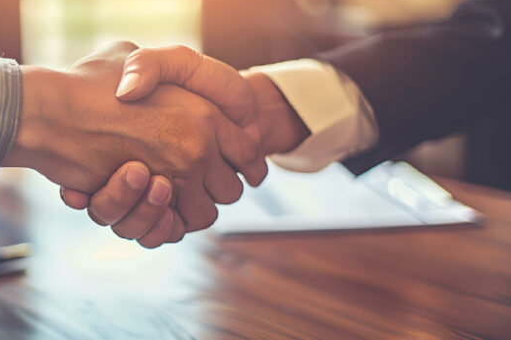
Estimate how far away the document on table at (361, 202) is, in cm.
94.5
